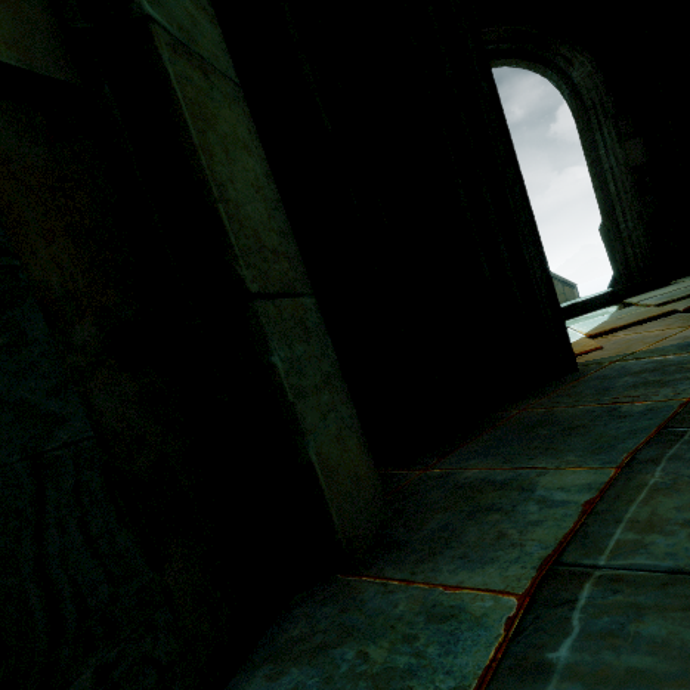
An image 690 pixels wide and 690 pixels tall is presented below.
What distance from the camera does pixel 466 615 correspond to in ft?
3.33

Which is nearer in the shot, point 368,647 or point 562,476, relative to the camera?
point 368,647

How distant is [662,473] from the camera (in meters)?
1.32

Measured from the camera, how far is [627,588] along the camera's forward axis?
90 centimetres

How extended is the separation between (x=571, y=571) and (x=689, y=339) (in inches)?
105

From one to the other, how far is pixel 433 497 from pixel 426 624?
0.80 m

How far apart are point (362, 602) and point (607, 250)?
880 centimetres

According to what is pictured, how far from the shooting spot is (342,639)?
1.11 metres

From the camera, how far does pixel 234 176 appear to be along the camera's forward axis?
1.62m

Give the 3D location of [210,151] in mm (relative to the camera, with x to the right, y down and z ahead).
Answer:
(-393, -570, 1535)

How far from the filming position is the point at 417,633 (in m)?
1.02

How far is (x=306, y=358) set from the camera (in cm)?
166

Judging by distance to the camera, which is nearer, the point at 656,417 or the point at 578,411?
the point at 656,417

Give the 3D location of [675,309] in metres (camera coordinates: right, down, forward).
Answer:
(3.03, -0.32, 4.10)

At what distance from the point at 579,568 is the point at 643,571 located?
0.46 feet

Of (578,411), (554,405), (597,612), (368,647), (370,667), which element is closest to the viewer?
(597,612)

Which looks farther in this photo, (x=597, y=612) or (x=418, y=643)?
(x=418, y=643)

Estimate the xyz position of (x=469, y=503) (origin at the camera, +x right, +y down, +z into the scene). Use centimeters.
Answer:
(45, 58, 164)

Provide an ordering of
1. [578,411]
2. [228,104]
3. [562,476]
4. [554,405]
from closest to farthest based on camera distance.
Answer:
1. [562,476]
2. [228,104]
3. [578,411]
4. [554,405]

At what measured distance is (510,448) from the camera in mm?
2069

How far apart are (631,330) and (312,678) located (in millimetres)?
4175

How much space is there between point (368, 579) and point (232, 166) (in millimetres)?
1370

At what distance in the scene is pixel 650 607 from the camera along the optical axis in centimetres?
82
